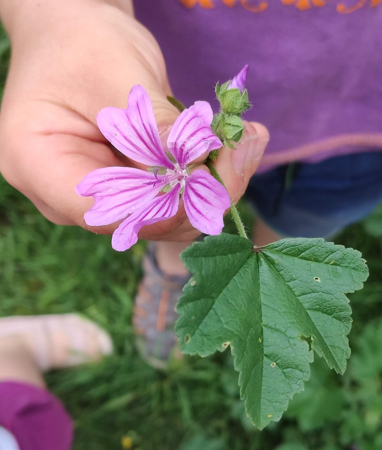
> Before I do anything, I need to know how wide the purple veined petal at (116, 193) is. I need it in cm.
about 1.4 cm
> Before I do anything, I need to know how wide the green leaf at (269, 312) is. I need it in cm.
about 4.5 cm
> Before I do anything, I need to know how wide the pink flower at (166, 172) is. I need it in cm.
about 4.1 cm
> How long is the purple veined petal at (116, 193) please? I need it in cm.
about 2.1 cm
